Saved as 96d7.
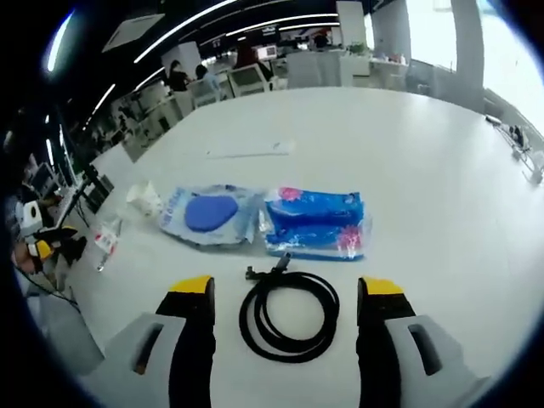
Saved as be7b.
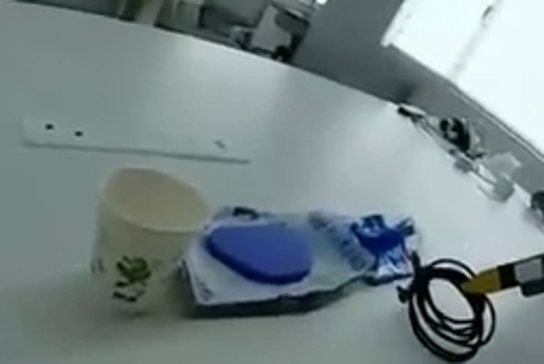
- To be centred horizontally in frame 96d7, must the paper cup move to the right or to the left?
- Right
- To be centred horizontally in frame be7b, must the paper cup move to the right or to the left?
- Right
